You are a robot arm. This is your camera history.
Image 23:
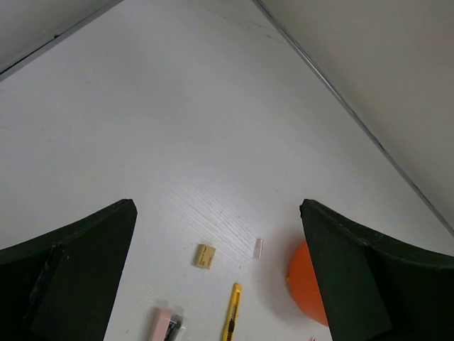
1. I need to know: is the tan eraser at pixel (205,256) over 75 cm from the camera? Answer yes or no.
no
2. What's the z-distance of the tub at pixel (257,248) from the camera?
The tub at pixel (257,248) sits about 46.5 cm away.
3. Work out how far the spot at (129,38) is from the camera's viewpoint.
I'd estimate 42.8 cm.
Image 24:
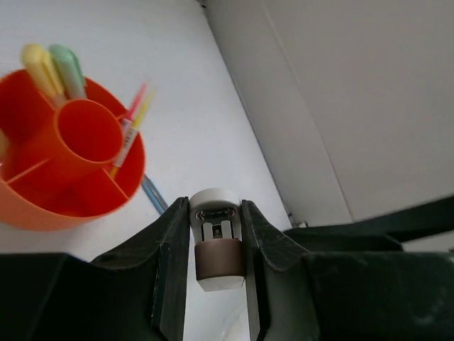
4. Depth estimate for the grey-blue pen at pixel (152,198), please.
Roughly 42.2 cm.
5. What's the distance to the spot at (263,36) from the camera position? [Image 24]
Maybe 77.9 cm.
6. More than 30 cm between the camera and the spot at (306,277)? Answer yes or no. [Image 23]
yes
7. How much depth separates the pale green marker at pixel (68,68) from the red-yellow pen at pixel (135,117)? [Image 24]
By about 6.8 cm.
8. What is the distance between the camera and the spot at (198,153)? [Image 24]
The spot at (198,153) sits about 54.8 cm away.
